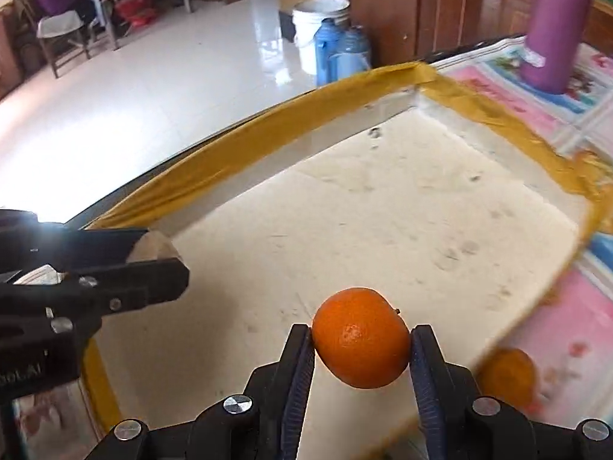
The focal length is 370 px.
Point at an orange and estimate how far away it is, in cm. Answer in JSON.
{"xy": [361, 338], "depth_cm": 10.7}
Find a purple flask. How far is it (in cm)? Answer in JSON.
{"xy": [565, 20], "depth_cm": 28.1}
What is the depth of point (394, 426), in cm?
15.8
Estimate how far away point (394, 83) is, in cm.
27.1
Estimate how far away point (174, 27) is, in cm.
263.0
